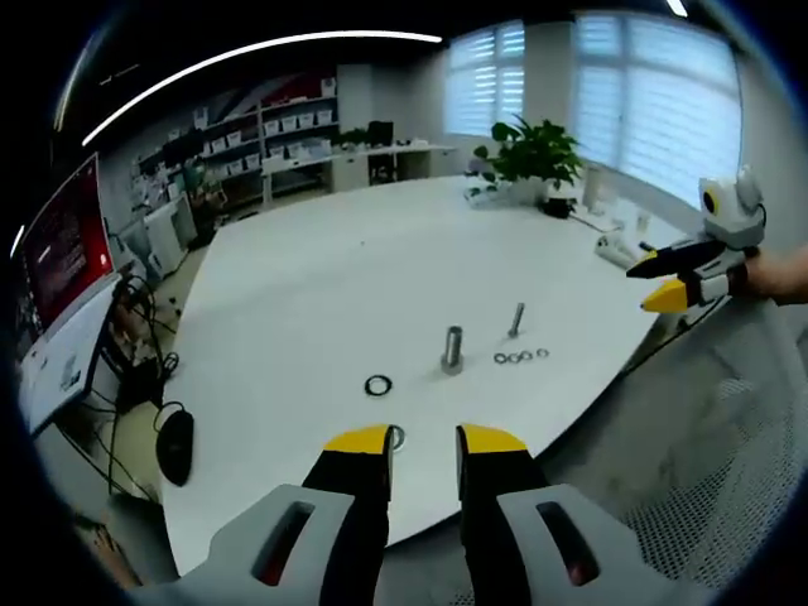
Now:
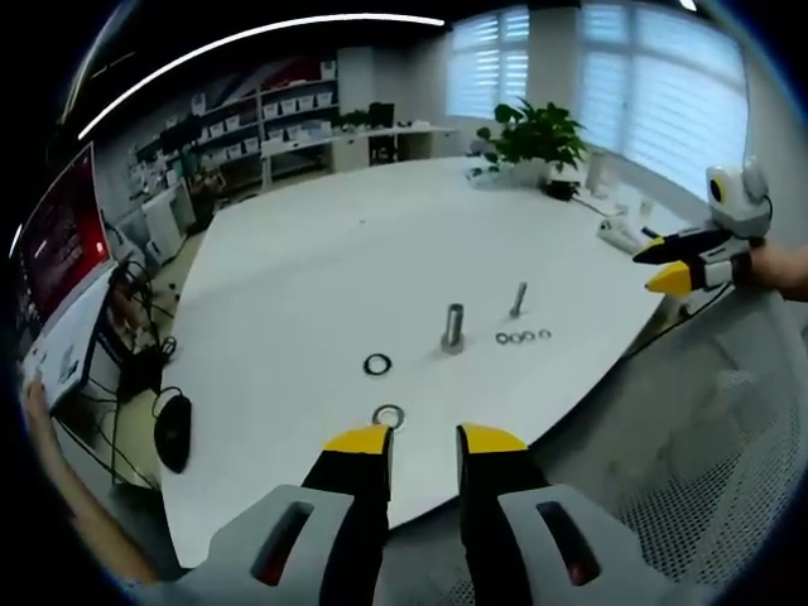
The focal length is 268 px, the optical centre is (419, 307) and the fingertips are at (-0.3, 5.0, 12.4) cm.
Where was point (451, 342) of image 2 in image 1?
[450, 363]
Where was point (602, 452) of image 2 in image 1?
[603, 469]
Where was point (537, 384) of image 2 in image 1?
[535, 402]
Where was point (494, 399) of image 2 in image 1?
[493, 418]
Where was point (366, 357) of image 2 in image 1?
[367, 378]
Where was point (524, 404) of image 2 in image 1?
[524, 422]
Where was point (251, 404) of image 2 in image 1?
[254, 421]
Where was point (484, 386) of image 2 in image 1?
[483, 406]
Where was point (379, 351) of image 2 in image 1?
[380, 373]
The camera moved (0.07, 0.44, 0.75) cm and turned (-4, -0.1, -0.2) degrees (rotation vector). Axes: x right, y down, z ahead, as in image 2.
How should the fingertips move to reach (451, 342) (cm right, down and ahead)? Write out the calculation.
In image 1: (450, 363)
Lens distortion: small
With the camera's turn undone = (450, 363) rotated by (4, 0.1, 0.2) degrees = (450, 344)
Disparity in y = 344 - 342 = 2 px, too small to triangulate
Estimated depth ≈ 33.4 cm
Right of the camera = (x - centre x) × depth / focal length = (451 - 419) × 33.4 / 268 = 4.0 cm
Down from the camera = (y - centre y) × depth / focal length = (342 - 307) × 33.4 / 268 = 4.4 cm
Offset = (right, down, depth) - fingertips = (4.0, 4.4, 33.4) - (-0.3, 5.0, 12.4) = (4.3, -0.6, 21.0) cm
Between the fingers? no
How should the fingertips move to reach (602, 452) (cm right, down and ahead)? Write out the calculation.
In image 1: (603, 469)
Lens distortion: too large to triangulate
Estimated depth ≈ 22.5 cm
Right of the camera ≈ 21.4 cm
Down from the camera ≈ 17.0 cm
Offset = (right, down, depth) - fingertips = (21.4, 17.0, 22.5) - (-0.3, 5.0, 12.4) = (21.7, 12.0, 10.1) cm
Between the fingers? no
